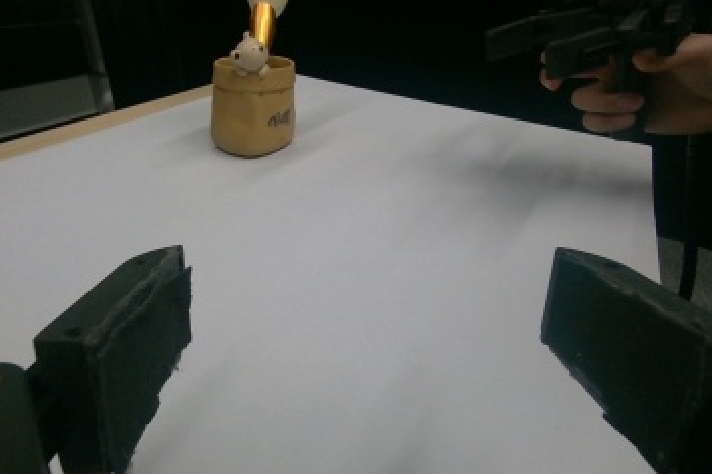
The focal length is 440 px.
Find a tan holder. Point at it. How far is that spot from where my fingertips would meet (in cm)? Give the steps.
Where the fingertips would meet: at (365, 270), depth: about 11.4 cm
Tan holder: at (252, 127), depth: about 39.5 cm
Forward = object depth - fingertip depth = 39.5 - 11.4 = 28.1 cm
Right of the fingertips: about -7.8 cm
Down from the fingertips: about -11.1 cm
Total distance = sqrt(forward^2 + right^2 + down^2) = sqrt(28.1^2 + (-7.8)^2 + (-11.1)^2) = 31.2 cm
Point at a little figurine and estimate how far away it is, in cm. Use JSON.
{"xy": [248, 55], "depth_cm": 35.8}
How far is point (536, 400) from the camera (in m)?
0.21
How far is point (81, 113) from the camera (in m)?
1.65
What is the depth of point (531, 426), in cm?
19.4
